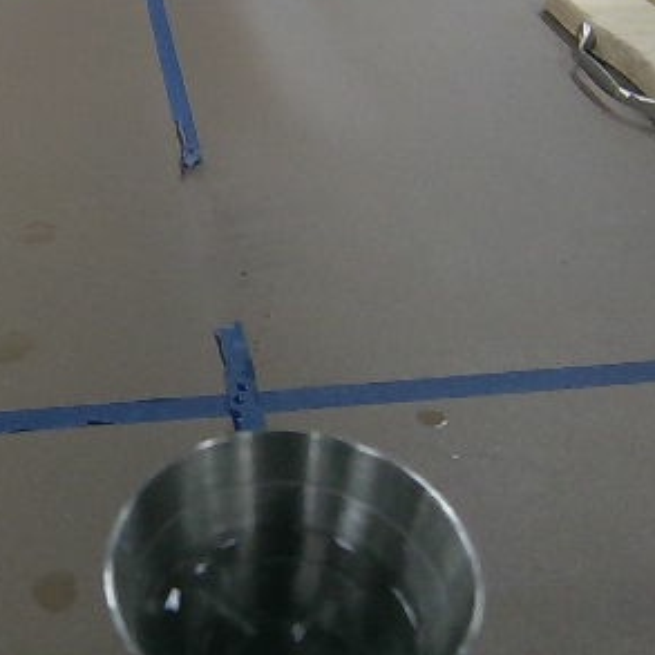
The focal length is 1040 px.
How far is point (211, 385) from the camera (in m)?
0.338
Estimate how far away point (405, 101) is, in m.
0.525
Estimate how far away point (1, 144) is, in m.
0.484
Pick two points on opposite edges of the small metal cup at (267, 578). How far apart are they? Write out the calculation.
Actual span ≈ 5.1 cm
Opposite edges: (103, 578), (481, 578)
Span in pixels = 481 - 103 = 378 px
